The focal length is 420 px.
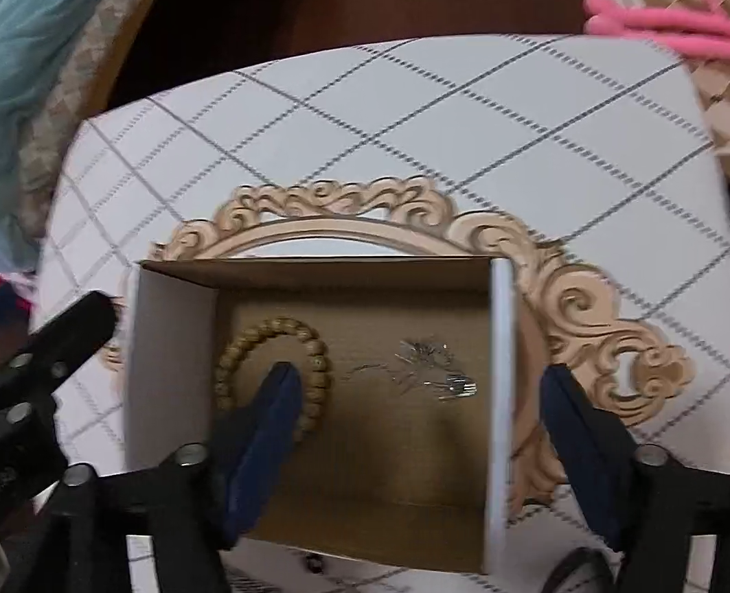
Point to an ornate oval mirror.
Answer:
(588, 316)

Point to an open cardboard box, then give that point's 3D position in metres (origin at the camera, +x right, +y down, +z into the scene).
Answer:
[502, 384], at (0.045, 0.030, 0.133)

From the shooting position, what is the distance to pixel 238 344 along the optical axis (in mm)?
239

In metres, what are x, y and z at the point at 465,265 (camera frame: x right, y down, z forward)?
(0.037, -0.011, 0.153)

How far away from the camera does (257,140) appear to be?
26.9cm

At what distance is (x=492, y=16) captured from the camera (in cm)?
71.4

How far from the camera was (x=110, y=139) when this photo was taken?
33.0 centimetres

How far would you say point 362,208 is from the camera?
0.775ft

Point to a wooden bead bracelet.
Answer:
(313, 343)

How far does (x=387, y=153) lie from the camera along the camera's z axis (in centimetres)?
23.7

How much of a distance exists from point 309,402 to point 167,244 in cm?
15.5

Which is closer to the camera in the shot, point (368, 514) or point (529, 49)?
point (368, 514)

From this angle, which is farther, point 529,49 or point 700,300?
point 529,49

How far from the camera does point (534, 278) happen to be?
0.660ft

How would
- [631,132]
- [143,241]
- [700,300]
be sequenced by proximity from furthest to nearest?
[143,241] > [631,132] > [700,300]

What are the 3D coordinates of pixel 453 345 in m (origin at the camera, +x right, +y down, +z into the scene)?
(0.044, 0.025, 0.207)

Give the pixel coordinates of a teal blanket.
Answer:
(25,0)

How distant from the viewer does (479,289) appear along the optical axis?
0.636ft

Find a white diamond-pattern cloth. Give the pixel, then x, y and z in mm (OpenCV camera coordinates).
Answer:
(457,117), at (53, -105, 227)

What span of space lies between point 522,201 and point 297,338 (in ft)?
0.469

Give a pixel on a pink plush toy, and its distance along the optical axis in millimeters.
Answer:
(700, 21), 351 millimeters

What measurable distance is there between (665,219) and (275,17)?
1043 mm

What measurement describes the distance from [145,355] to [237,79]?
8.52 inches
